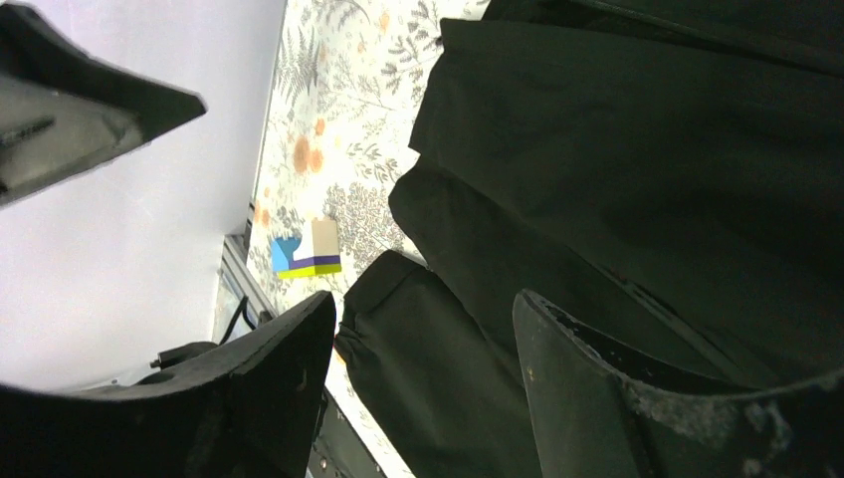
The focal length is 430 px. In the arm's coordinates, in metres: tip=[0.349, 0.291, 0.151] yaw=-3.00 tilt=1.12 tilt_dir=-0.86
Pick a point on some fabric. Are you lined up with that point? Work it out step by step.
Fabric: at (441, 395)
Where the gripper would land if it went straight down: (597, 274)
Gap right in the image ≈ -0.122 m
Gap up in the image ≈ -0.100 m
Image right, in the arm's axes = (cos(yaw), sin(yaw)) = (cos(-3.00), sin(-3.00)) = (-0.990, -0.141)
Image up, in the arm's axes = (-sin(yaw), cos(yaw)) = (0.141, -0.990)
Move = gap right × image right + gap up × image up = -0.122 × (-0.990, -0.141) + (-0.100) × (0.141, -0.990) = (0.107, 0.116) m
Goal = tip + move = (0.349, 0.291) + (0.107, 0.116) = (0.456, 0.407) m
Length of the move = √(0.107² + 0.116²) = 0.158 m
Lined up (within 0.02 m)? 0.158 ≥ 0.02, so no
